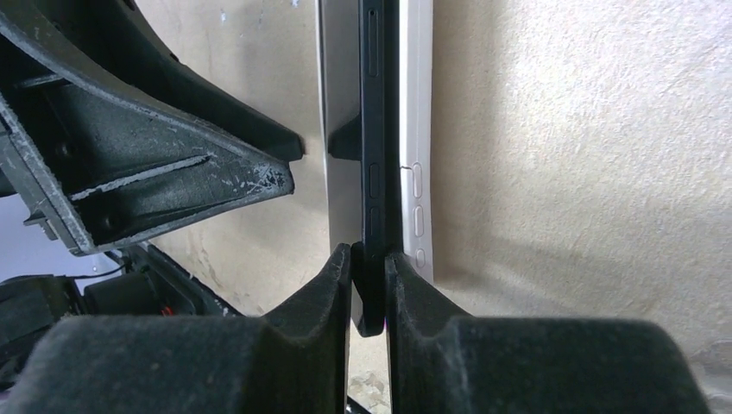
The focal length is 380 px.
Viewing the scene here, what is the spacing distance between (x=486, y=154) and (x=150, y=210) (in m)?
0.138

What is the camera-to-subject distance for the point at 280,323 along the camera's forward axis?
74 mm

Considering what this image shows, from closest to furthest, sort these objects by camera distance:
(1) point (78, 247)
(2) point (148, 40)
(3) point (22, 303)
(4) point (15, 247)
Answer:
1. (1) point (78, 247)
2. (2) point (148, 40)
3. (3) point (22, 303)
4. (4) point (15, 247)

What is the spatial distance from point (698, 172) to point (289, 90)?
18.3 cm

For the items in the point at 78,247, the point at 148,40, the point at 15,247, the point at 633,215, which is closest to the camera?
the point at 633,215

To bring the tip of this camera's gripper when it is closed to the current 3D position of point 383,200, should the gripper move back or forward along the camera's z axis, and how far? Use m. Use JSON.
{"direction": "back", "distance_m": 0.025}

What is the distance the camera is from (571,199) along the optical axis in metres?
0.128

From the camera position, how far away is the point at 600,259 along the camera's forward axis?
0.127m

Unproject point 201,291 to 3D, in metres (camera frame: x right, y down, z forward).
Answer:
(-0.163, 0.074, 0.355)

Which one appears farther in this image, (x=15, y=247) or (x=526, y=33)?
(x=15, y=247)

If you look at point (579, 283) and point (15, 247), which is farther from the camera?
point (15, 247)

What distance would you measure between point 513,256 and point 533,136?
0.047m

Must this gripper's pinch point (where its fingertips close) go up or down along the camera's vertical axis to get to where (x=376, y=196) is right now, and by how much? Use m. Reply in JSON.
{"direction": "up", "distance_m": 0.021}

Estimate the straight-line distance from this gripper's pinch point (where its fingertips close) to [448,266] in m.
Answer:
0.041

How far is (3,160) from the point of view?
130 millimetres

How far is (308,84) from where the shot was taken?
0.199 m

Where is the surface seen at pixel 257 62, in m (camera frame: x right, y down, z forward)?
(-0.069, -0.090, 0.222)

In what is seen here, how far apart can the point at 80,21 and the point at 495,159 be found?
18.5 centimetres

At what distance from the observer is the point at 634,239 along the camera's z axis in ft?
0.389

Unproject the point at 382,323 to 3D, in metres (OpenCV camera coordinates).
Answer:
(0.004, 0.041, 0.139)

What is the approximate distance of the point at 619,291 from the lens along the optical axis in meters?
0.125

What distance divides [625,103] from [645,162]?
1.9cm

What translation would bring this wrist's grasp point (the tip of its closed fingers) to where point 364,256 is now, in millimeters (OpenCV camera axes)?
(-1, 0, -22)

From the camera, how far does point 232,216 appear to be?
0.942ft

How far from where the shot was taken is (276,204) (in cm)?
24.4

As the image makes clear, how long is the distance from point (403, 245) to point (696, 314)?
0.302 feet

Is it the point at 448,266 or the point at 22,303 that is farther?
the point at 22,303
